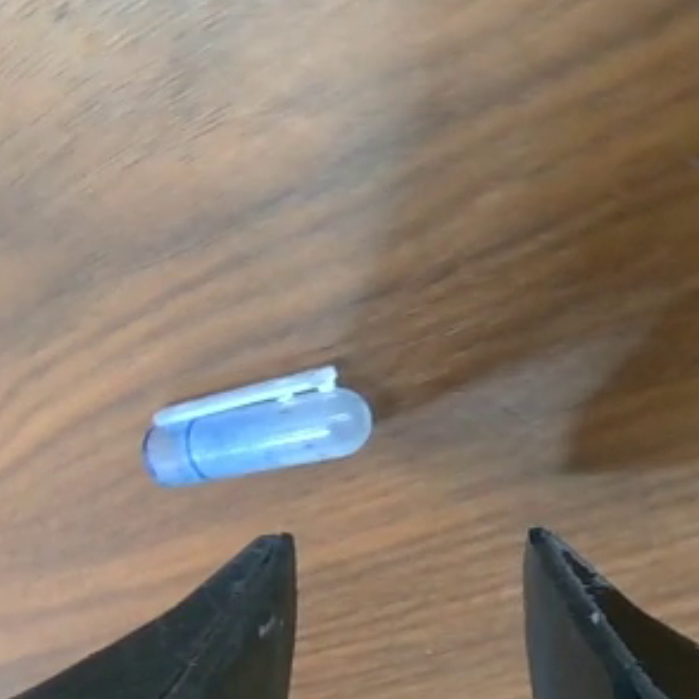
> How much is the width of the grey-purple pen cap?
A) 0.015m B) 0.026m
A
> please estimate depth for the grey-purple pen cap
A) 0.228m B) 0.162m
B
